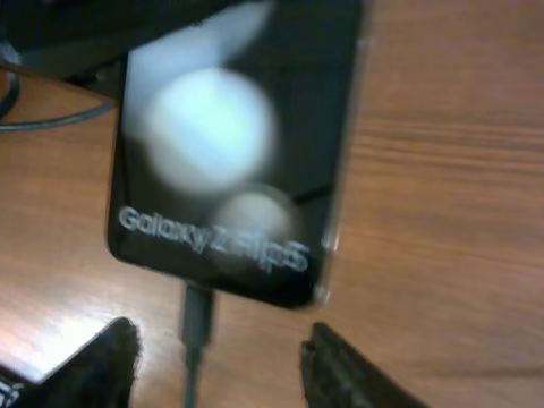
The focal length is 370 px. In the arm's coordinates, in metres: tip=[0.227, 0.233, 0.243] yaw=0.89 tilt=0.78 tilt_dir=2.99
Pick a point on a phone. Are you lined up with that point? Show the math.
Phone: pixel (232, 136)
Spot straight below the gripper: (356, 304)
Gap right in the image: about 0.005 m, after correcting for the viewing angle (in raw pixels, the point is left of the landing spot)
Gap up in the image: about 0.053 m
Image right, in the arm's axes = (cos(yaw), sin(yaw)) = (cos(0.89), sin(0.89)) = (0.629, 0.777)
Image up, in the arm's axes = (-sin(yaw), cos(yaw)) = (-0.777, 0.629)
Move = gap right * image right + gap up * image up = 0.005 * (0.629, 0.777) + 0.053 * (-0.777, 0.629) = (-0.038, 0.037) m
Target = tip + move = (0.227, 0.233) + (-0.038, 0.037) = (0.189, 0.270) m
Length of the move = sqrt((-0.038)^2 + 0.037^2) = 0.053 m
Lined up (within 0.02 m)? 0.053 >= 0.02, so no
